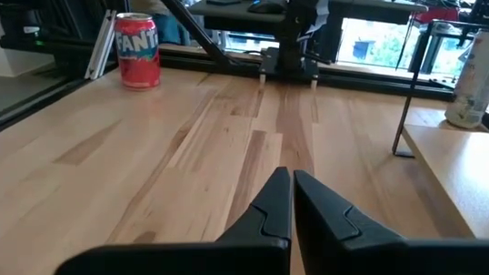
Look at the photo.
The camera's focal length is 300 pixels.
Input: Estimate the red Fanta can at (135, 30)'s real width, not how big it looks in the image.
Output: 6.1 centimeters
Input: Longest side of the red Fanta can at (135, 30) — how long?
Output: 12.5 centimeters
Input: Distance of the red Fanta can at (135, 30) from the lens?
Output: 46.8 centimeters
